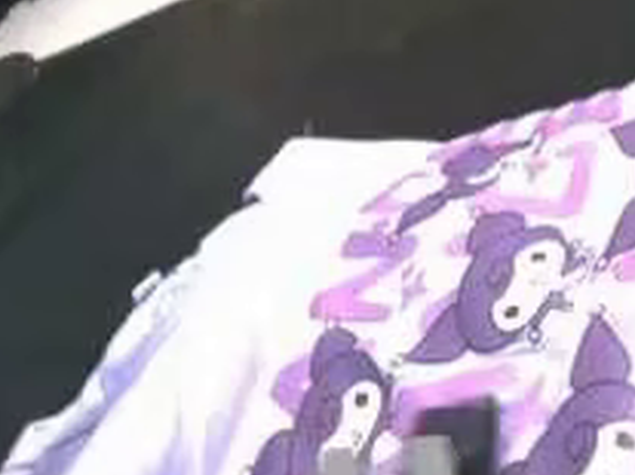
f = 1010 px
[request] I need the actual distance from point x=446, y=378 to point x=480, y=65, not the on-screen one.
[reply] approximately 22.0 centimetres
[request] Nearer to camera: point x=65, y=26, or point x=127, y=81?
[reply] point x=127, y=81
[request] Which is nearer in depth, point x=179, y=197 or point x=492, y=26?
[reply] point x=492, y=26
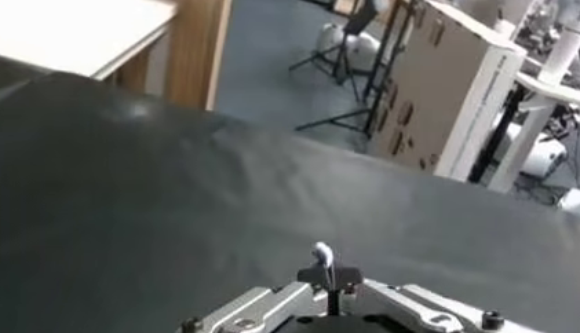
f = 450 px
[request] I need the actual distance from point x=116, y=252 to point x=30, y=65, not the on-screen one.
[reply] approximately 34.0 centimetres
[request] Nearer to camera: point x=116, y=252, or point x=276, y=29?
[reply] point x=116, y=252
[request] Which is nearer in depth, point x=30, y=65 or point x=201, y=231?
[reply] point x=201, y=231
